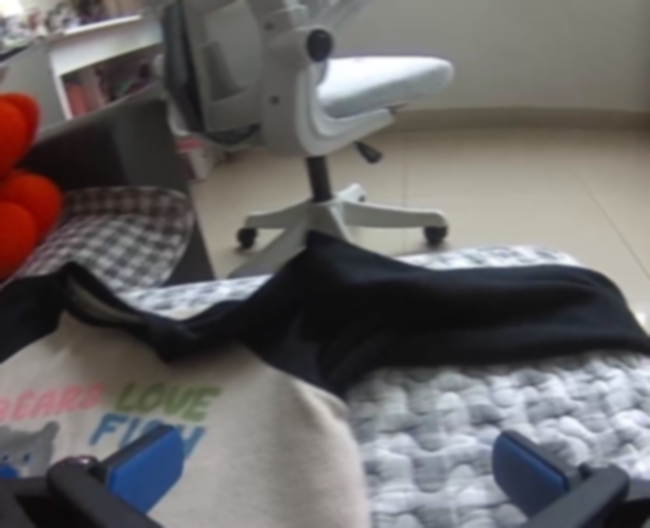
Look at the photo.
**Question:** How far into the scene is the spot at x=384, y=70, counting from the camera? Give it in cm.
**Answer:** 88.0 centimetres.

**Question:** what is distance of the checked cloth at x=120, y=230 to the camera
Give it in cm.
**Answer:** 66.9 centimetres.

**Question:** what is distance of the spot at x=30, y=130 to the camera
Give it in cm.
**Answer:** 62.5 centimetres.

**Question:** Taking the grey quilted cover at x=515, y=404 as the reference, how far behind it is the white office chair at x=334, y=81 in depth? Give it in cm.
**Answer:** 55.7 centimetres.

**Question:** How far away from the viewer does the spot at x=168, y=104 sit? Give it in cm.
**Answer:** 89.6 centimetres.

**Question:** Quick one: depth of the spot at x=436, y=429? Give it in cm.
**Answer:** 23.8 centimetres.

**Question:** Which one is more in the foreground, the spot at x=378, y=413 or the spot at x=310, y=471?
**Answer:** The spot at x=310, y=471.

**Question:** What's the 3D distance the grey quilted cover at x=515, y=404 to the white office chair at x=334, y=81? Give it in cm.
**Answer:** 68.9 centimetres.

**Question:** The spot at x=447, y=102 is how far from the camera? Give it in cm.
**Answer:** 204.3 centimetres.

